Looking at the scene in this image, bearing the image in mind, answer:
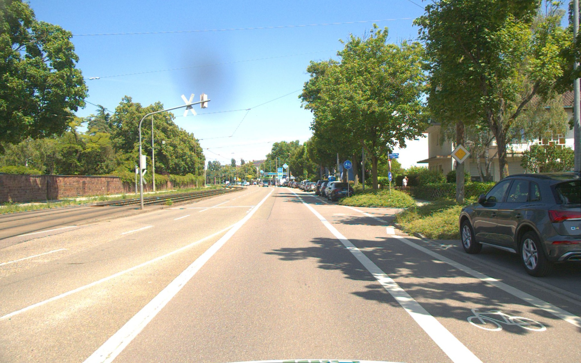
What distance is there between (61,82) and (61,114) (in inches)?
130

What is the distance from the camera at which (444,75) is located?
648 inches

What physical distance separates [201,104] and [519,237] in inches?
878

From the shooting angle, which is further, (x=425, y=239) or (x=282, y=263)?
(x=425, y=239)

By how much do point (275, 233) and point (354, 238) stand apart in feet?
8.19

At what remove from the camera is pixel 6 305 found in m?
6.37

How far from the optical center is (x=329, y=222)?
18.9 m

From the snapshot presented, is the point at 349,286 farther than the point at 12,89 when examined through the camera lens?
No

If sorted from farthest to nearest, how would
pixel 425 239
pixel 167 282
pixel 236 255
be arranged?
pixel 425 239, pixel 236 255, pixel 167 282

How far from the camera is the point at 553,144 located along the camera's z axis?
3357cm

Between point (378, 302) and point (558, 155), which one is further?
point (558, 155)

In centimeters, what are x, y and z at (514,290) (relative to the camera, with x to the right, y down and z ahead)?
(317, 155, 707)

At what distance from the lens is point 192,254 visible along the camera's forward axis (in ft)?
34.1

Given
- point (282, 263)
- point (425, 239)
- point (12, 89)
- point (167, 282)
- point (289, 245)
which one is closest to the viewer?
point (167, 282)

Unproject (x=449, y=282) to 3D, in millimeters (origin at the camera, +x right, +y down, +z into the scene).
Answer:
(2420, 1550, 7676)

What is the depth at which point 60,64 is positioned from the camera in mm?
34895

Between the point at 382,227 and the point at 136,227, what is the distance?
347 inches

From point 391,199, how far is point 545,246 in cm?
2379

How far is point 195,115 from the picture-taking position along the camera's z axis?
1102 inches

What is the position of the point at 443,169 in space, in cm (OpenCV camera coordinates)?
(1284, -78, 4240)

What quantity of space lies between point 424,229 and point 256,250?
603 centimetres

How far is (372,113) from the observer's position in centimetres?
3720

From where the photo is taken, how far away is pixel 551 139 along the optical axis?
37.8 meters
